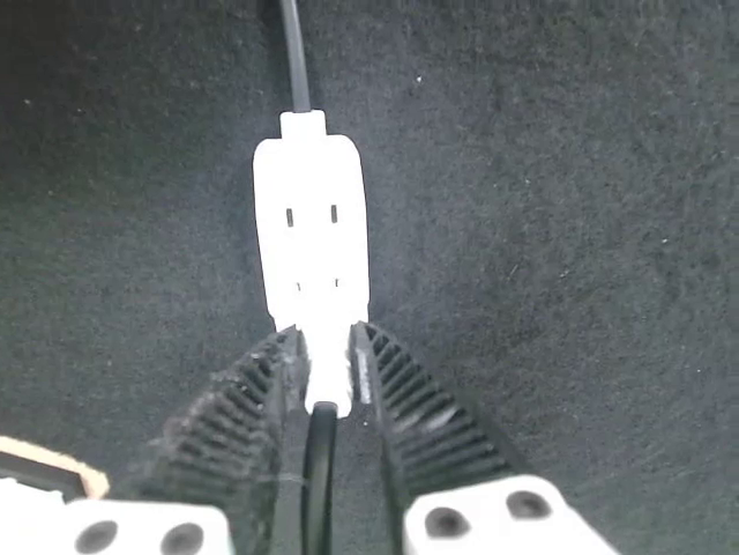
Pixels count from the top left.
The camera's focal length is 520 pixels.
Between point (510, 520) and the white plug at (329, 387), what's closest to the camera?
Closer: point (510, 520)
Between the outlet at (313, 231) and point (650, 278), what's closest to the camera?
Closer: the outlet at (313, 231)
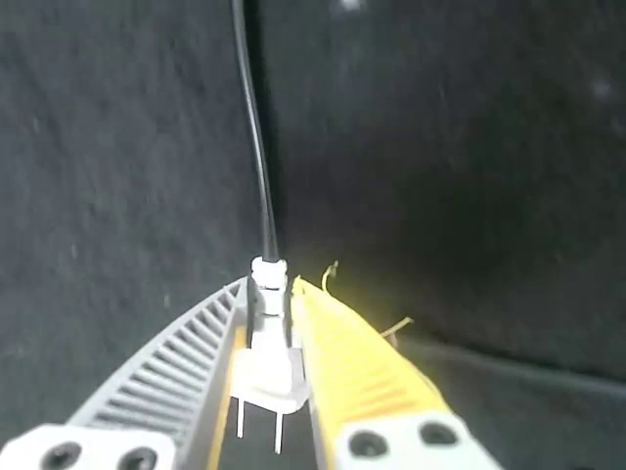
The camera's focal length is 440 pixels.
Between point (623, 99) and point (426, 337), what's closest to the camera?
Closer: point (623, 99)
